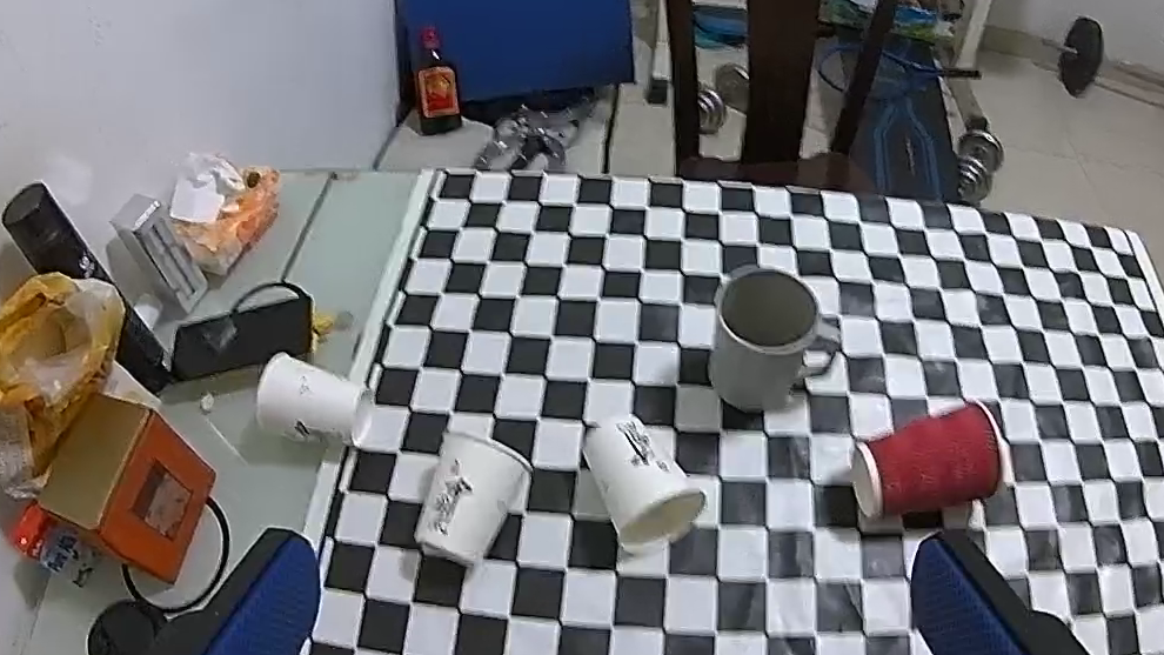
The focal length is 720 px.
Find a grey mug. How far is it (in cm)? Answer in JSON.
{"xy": [778, 313], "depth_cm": 59.6}
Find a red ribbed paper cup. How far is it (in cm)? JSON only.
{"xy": [942, 461], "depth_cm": 50.7}
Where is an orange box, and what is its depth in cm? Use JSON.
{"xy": [132, 482], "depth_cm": 46.5}
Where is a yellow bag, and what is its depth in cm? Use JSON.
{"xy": [40, 355], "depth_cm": 44.7}
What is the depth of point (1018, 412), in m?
0.606
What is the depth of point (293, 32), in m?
0.905
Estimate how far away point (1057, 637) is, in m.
0.080
